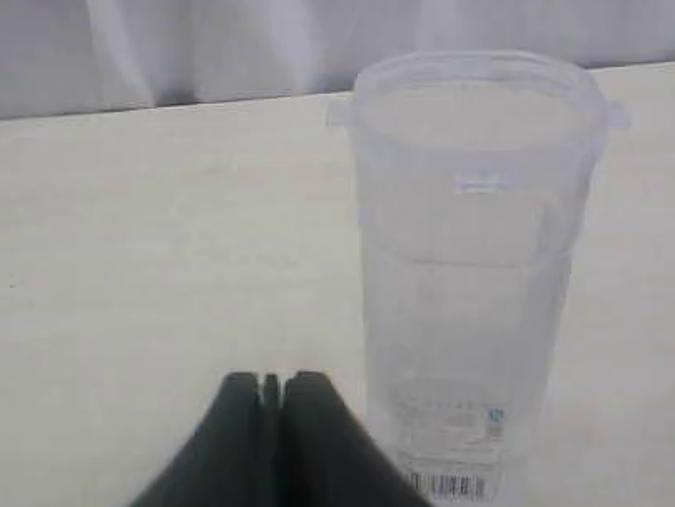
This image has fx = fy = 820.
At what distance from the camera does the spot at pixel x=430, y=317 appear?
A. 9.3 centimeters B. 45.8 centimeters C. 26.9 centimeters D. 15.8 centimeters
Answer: C.
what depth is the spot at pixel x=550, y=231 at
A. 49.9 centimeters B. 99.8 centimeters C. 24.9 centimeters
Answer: C.
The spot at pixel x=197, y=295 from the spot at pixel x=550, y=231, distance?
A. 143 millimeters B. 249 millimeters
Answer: B.
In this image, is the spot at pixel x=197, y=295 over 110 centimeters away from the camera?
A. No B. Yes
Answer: A.
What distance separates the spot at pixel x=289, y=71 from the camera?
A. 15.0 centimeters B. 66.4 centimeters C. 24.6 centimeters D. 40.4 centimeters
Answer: B.
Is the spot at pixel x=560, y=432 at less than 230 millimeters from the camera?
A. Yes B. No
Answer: B.
